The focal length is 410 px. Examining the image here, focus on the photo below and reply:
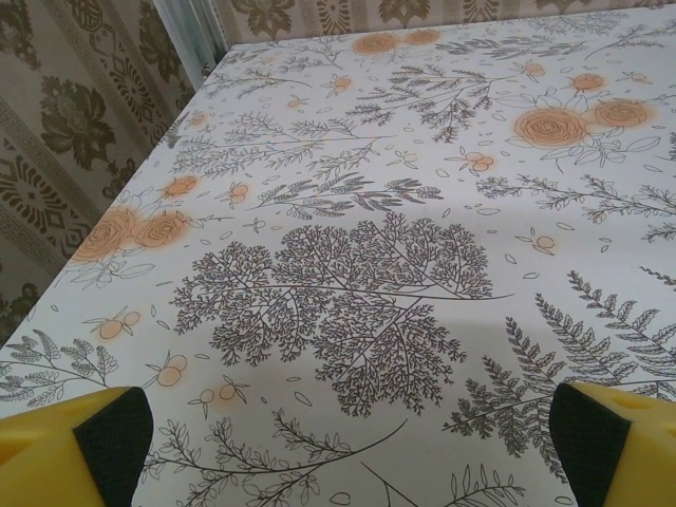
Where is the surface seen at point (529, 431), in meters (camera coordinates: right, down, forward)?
(0.066, 0.062, 0.144)

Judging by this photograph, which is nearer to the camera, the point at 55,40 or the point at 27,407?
the point at 27,407

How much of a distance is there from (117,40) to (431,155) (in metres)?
0.304

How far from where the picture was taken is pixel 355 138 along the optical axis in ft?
0.894

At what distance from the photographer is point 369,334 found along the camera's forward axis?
7.06 inches

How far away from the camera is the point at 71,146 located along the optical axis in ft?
1.051

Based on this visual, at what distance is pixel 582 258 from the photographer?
0.606ft

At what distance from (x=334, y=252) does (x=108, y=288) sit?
0.126 meters

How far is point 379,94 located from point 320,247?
0.487 feet

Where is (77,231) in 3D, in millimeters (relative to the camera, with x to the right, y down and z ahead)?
(-212, -18, 327)

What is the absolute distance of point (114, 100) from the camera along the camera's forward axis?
0.358 m

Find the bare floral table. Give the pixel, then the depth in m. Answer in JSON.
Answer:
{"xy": [349, 264], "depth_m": 0.206}

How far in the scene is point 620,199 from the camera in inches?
7.98

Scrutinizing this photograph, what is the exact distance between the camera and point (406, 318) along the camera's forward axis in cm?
18.1

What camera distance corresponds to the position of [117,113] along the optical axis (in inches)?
14.26

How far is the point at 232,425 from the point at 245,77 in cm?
30.1

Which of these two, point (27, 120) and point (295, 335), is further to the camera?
point (27, 120)

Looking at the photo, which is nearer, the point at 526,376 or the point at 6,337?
the point at 526,376
